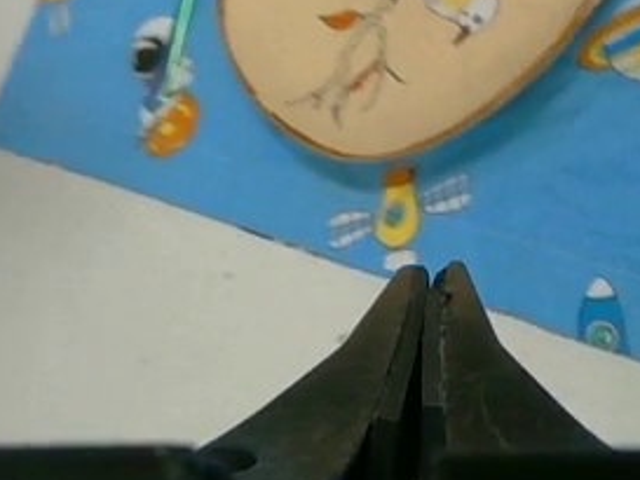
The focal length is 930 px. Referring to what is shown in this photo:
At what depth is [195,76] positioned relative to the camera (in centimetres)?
47.4

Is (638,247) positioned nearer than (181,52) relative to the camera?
Yes

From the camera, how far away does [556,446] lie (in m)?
0.08

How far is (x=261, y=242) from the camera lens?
425mm

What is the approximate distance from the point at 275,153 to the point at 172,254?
70mm

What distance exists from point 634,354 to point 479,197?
0.290 ft

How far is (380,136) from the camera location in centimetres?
38.2

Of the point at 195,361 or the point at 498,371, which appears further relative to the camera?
the point at 195,361

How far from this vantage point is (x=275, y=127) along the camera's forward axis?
1.427 ft

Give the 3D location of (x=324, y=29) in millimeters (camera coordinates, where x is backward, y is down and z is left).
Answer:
(-421, -96, -2)

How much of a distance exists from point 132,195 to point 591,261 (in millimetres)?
242

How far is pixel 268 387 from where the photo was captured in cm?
40.3

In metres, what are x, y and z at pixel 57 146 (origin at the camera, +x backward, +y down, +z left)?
(-0.519, -0.051, 0.138)

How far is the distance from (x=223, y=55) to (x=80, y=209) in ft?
0.36

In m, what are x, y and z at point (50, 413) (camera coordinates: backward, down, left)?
(-0.472, 0.081, 0.126)

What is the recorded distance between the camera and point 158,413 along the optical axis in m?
0.43

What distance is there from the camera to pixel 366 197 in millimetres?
396

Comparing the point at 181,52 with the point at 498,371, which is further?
the point at 181,52

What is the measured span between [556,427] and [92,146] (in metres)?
0.45

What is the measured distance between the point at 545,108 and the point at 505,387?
0.28 metres

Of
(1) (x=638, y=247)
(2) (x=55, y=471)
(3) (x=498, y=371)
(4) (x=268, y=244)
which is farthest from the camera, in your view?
(4) (x=268, y=244)

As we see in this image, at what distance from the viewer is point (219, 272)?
0.43 m

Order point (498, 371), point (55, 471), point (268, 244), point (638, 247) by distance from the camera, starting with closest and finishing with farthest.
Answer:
point (55, 471) < point (498, 371) < point (638, 247) < point (268, 244)
